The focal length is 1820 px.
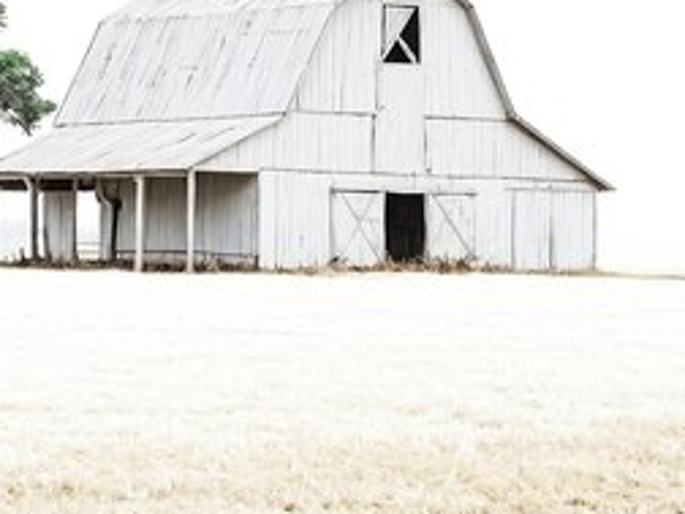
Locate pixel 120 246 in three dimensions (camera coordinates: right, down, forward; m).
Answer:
(-5.92, -0.28, 48.40)

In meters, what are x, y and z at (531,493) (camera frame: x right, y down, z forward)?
(0.82, 1.03, 8.10)

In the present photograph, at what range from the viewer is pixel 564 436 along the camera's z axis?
10312 mm

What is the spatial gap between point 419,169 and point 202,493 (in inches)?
1539

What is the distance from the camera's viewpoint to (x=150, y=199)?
157ft

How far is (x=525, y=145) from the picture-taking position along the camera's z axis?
48.4m

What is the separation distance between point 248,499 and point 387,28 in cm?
3978

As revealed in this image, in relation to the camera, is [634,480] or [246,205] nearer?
[634,480]

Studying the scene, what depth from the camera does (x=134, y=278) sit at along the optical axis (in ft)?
126

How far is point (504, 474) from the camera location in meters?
8.63

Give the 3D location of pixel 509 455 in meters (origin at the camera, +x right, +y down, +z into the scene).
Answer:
(0.84, 1.00, 9.38)

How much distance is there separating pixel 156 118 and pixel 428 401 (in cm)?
3839

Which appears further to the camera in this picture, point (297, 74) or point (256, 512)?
point (297, 74)

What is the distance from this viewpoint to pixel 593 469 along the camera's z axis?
894 centimetres

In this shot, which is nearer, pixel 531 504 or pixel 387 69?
pixel 531 504

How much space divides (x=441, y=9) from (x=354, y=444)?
39.0 meters

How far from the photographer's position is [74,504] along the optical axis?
7.62 m

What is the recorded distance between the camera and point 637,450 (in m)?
9.82

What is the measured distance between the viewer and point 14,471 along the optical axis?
27.9 feet

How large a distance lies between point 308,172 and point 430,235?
3883mm

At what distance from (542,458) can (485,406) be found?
2.49 metres
